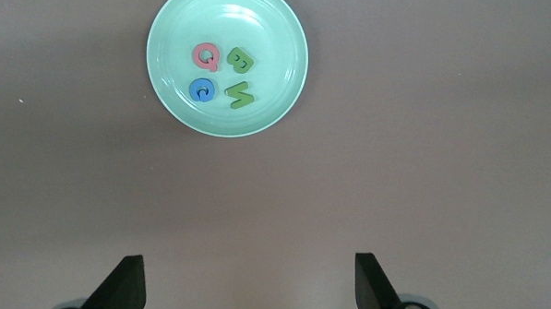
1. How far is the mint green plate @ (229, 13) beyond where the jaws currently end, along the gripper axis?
About 30.2 centimetres.
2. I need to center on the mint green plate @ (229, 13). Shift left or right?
Left, as far as I can tell.
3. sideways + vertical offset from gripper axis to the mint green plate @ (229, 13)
Shift 4.1 centimetres to the left and 17.2 centimetres up.
